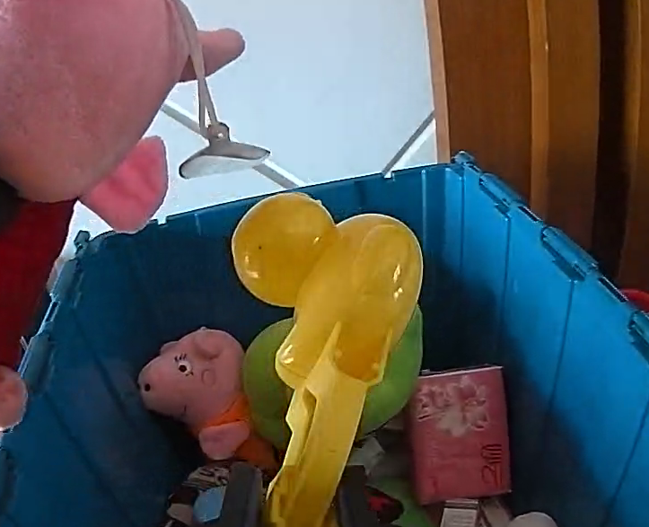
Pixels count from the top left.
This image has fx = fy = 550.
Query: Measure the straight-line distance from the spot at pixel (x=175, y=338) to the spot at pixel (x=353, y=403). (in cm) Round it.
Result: 50 cm
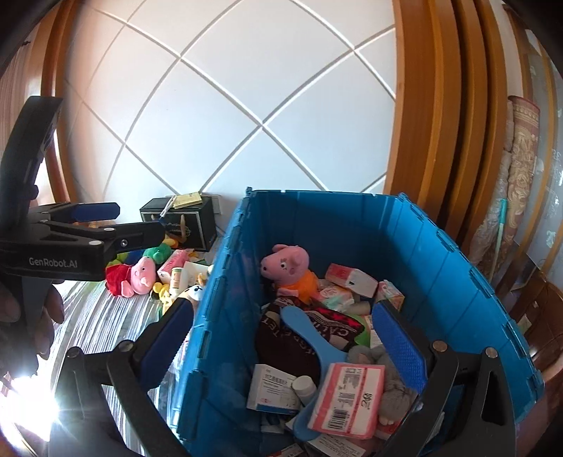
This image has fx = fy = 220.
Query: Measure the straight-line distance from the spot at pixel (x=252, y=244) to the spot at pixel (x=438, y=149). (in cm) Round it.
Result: 61 cm
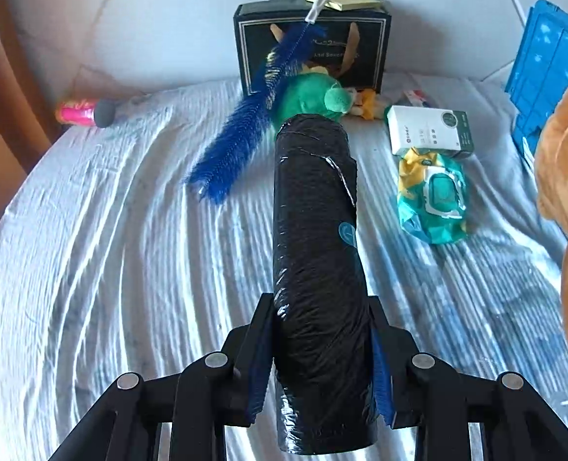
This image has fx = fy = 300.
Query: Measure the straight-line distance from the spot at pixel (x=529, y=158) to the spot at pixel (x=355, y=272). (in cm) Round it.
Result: 51 cm
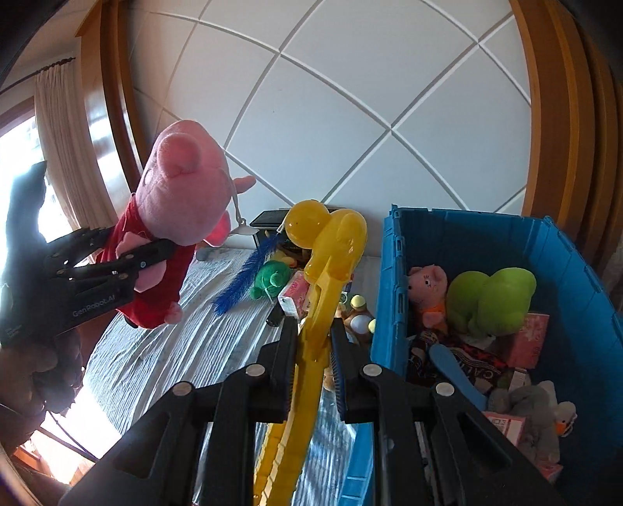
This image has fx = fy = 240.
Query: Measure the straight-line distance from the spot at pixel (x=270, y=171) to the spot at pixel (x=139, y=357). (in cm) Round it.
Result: 78 cm
